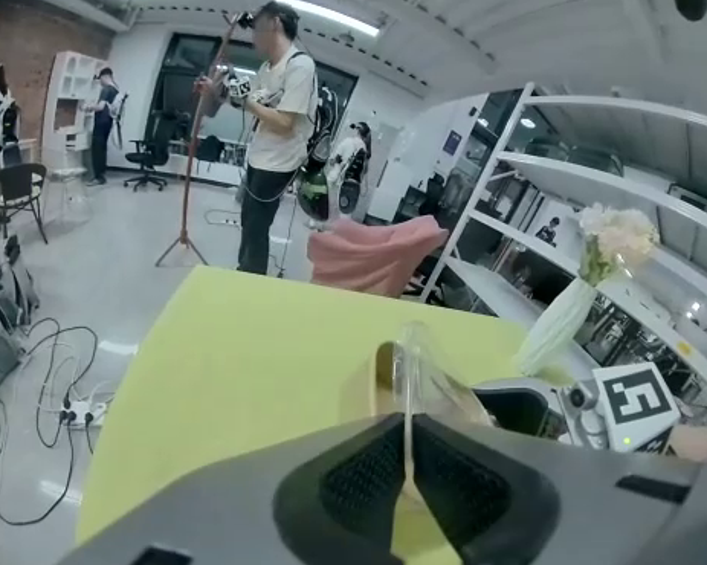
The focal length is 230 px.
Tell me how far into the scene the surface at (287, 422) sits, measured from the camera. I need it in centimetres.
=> The depth is 19.2 cm.
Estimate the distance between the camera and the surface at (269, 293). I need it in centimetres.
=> Around 34.8 cm.
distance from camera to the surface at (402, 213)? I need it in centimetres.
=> Somewhere near 444.5 cm.
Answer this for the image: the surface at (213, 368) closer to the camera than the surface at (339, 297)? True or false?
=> true
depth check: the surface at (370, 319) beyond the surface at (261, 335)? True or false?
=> true
